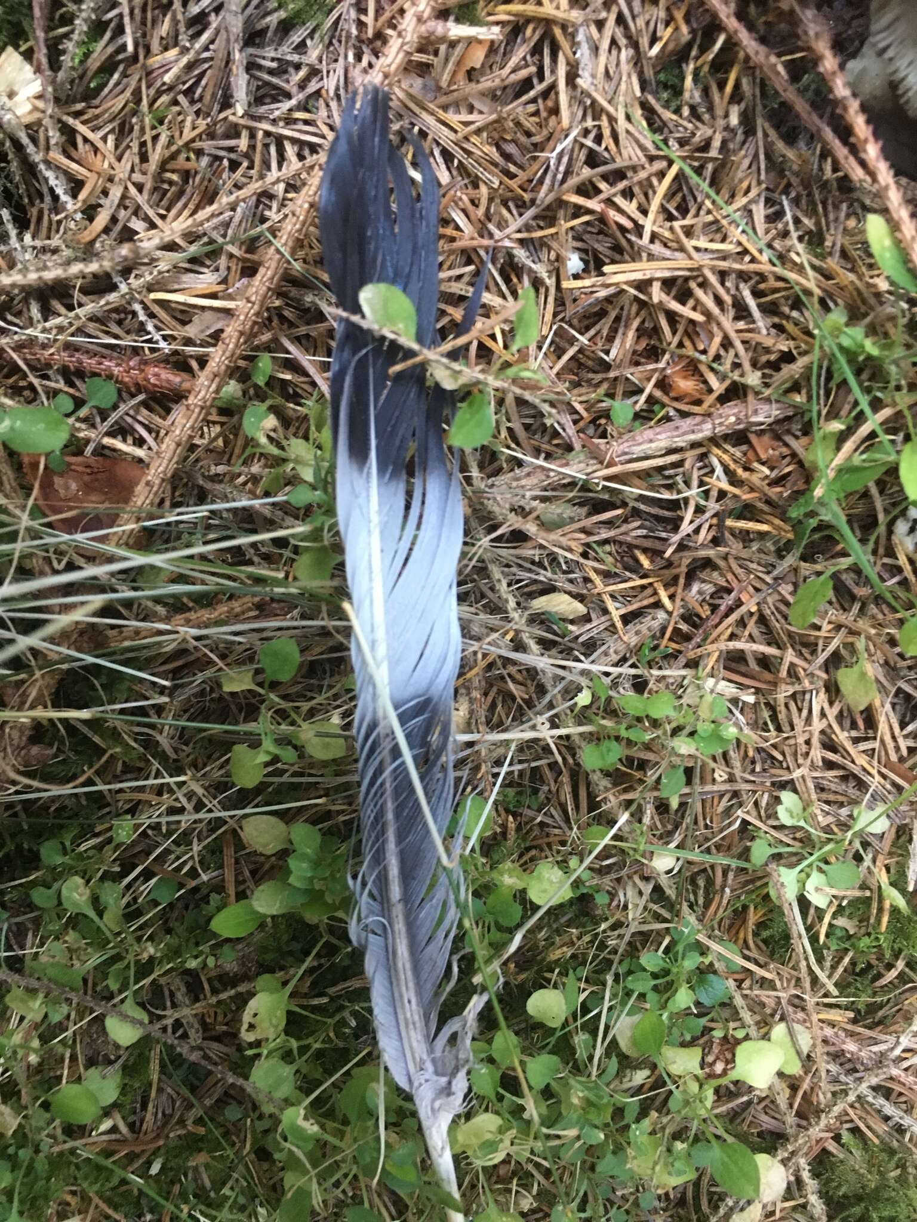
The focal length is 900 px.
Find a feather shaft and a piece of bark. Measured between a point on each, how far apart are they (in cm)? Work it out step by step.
Feather shaft: at (396, 610), depth ≈ 12.0 cm
Piece of bark: at (83, 490), depth ≈ 14.5 cm
Gap across the image ≈ 5.5 cm
Depth gap = 14.5 − 12.0 = 2.5 cm
Total distance = √(gap across the image² + depth gap²) = √(5.5² + 2.5²) = 6.0 cm
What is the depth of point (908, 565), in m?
0.15
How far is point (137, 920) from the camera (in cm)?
15.1
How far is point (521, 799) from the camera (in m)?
0.15
